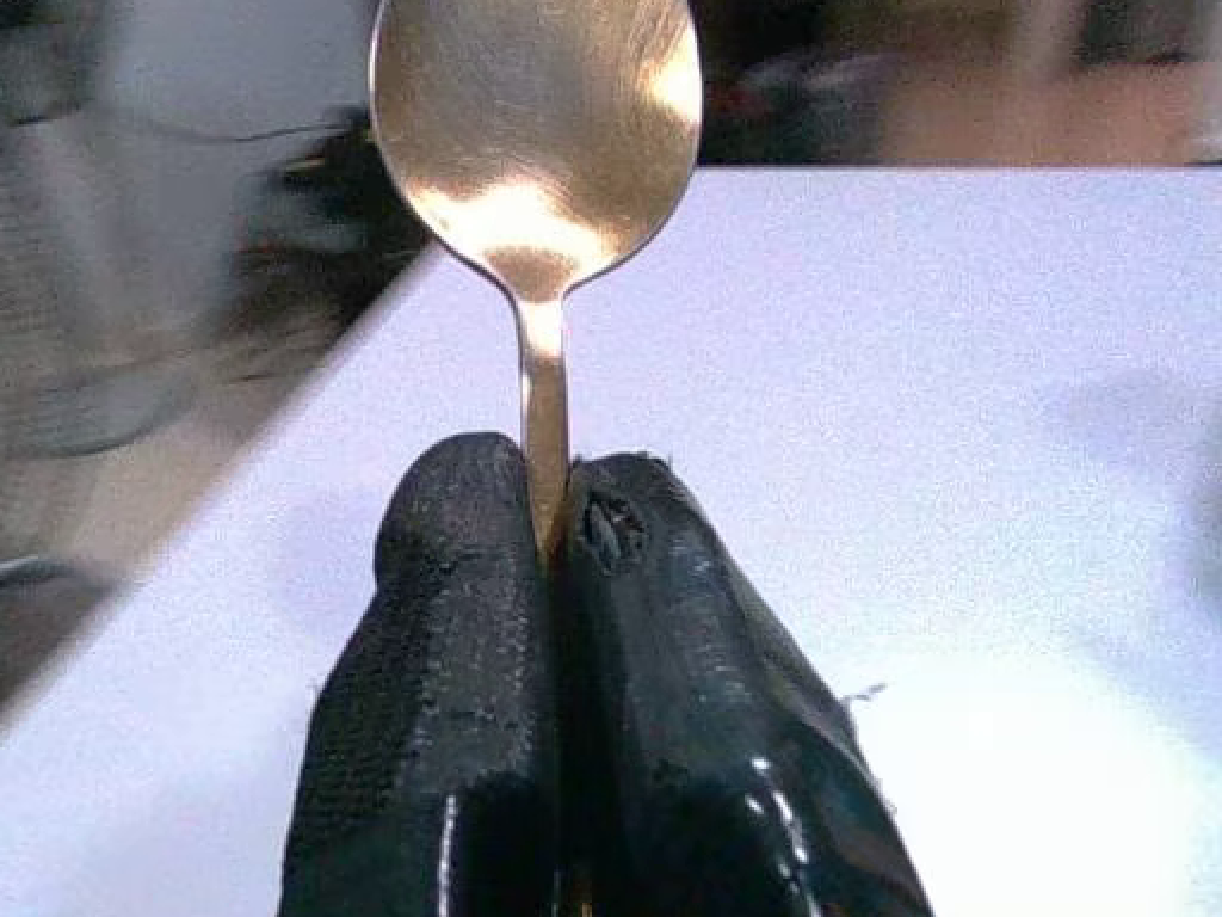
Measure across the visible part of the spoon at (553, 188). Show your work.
Physical size ≈ 3.4 cm
Edges: (436, 235), (697, 131)
Apparent size = sqrt((697 - 436)^2 + (235 - 131)^2) = 281 px
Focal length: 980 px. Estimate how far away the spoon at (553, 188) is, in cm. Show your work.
Depth = focal length * physical size / apparent size = 980 * 3.4 / 281 = 11.9 cm
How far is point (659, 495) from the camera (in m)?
0.081
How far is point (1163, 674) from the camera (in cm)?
29.8
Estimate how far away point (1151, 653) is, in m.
0.306
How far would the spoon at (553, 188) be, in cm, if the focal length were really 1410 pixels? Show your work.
Depth = focal length * physical size / apparent size = 1410 * 3.4 / 281 = 17.1 cm
